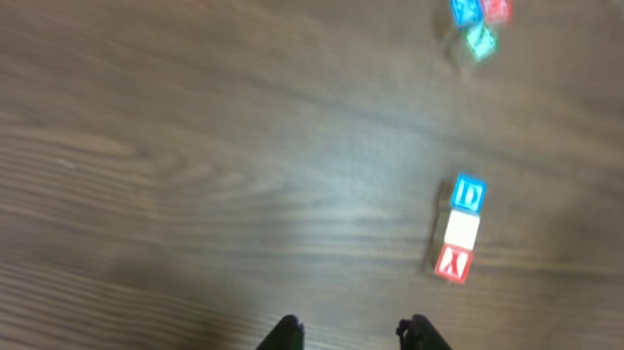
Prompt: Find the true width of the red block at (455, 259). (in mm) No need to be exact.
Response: 29

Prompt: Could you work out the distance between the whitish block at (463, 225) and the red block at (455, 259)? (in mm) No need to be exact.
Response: 32

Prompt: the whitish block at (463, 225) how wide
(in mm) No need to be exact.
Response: 28

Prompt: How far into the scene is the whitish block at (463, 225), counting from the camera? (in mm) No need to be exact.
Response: 341

